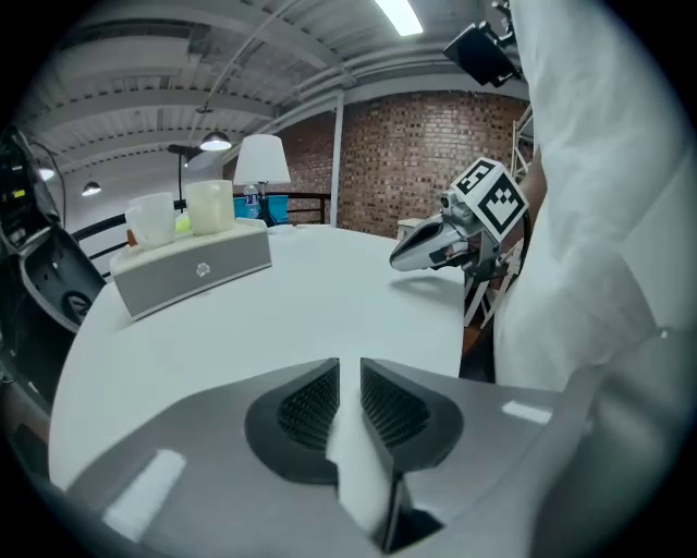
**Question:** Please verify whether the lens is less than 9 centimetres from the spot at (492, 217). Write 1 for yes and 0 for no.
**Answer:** 0

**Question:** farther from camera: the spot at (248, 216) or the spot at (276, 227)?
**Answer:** spot at (248, 216)

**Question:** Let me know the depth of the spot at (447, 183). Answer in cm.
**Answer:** 152.6

